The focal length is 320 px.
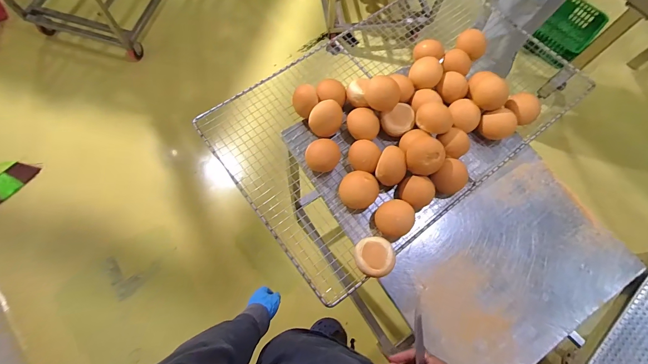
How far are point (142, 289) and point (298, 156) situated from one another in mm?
1055

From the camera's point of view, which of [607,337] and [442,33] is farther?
[442,33]

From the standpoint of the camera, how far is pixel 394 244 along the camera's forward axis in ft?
2.251

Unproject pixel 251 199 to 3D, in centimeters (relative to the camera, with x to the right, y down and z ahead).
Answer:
(-15.9, 3.8, 69.6)

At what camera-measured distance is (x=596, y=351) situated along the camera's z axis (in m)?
0.622

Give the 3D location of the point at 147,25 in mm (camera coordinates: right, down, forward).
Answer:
(-990, -874, 1780)

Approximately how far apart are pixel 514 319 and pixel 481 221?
0.664 ft

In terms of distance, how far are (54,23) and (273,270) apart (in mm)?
1709

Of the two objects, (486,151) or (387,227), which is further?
(486,151)

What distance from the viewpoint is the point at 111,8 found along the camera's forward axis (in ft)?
5.072

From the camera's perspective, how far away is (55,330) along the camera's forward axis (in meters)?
1.164

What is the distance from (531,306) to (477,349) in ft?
0.488

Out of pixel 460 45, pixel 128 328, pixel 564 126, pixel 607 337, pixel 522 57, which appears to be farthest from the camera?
pixel 564 126

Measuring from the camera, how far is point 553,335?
630mm

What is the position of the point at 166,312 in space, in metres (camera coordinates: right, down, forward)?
(-0.673, 0.557, 1.355)

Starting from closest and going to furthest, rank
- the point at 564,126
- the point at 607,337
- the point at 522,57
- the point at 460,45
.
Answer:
1. the point at 607,337
2. the point at 460,45
3. the point at 522,57
4. the point at 564,126

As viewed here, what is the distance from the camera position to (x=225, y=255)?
150.9 cm

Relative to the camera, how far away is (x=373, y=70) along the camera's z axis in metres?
0.832

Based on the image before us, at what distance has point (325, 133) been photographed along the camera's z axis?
0.738m

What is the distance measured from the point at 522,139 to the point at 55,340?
165.3cm

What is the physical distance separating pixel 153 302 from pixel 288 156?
1046 mm

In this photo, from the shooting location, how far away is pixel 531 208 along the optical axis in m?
0.720

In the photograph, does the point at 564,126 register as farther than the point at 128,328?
Yes
